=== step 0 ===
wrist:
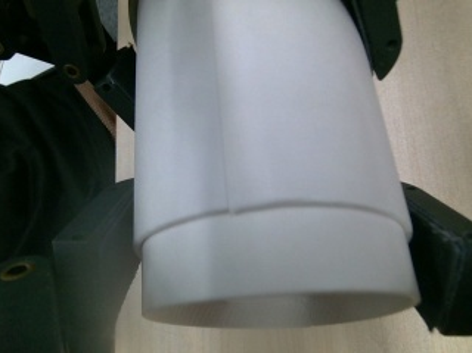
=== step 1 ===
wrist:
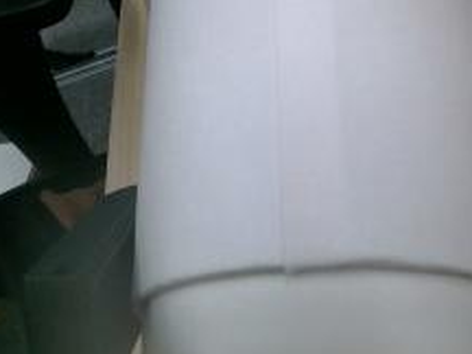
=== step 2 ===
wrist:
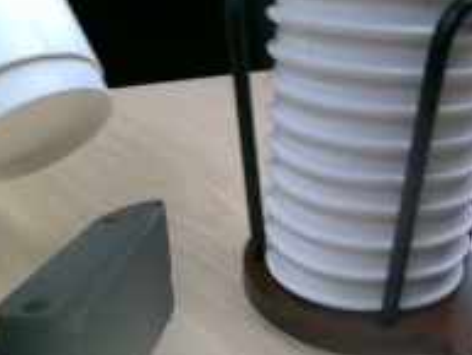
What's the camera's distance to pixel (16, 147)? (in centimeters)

21.7 centimeters or so.

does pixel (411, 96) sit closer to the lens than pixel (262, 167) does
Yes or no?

yes

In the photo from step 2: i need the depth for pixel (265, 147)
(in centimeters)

Around 39.9 centimeters.

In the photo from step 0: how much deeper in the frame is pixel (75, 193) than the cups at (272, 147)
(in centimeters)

by 19.7 centimeters

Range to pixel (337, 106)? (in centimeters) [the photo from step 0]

Approximately 6.3 centimeters.

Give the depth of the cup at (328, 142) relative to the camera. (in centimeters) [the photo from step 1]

Approximately 5.6 centimeters.

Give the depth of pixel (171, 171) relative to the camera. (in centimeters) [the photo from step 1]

It's 6.5 centimeters away.

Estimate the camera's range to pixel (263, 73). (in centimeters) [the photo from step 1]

It's 6.1 centimeters away.

